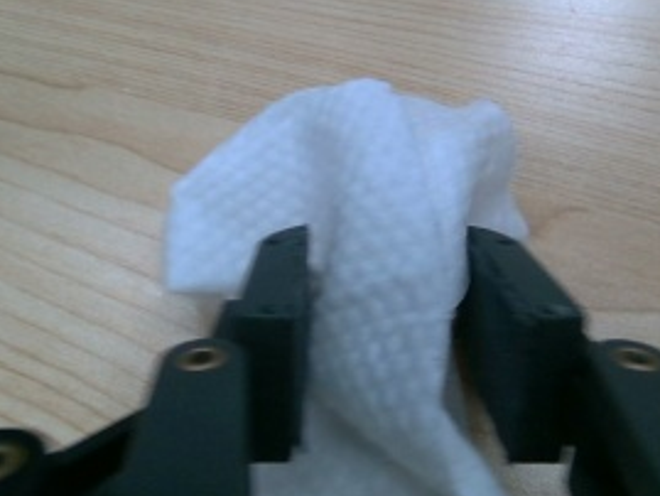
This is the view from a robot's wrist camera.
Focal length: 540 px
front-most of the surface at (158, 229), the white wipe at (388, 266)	The white wipe at (388, 266).
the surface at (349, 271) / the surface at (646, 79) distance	111 millimeters.
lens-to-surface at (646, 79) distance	140 millimeters.
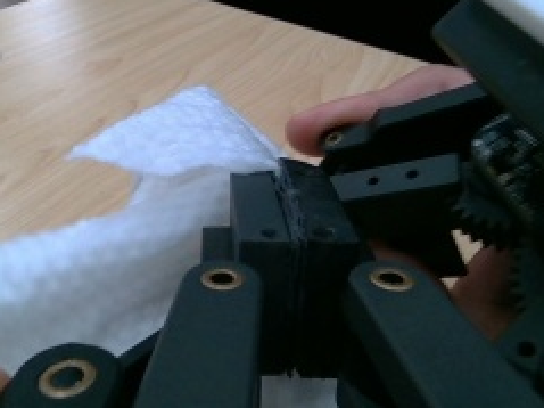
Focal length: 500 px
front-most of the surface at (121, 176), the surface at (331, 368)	The surface at (331, 368).
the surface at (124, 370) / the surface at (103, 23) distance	482 millimeters.
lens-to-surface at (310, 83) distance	410 millimeters.
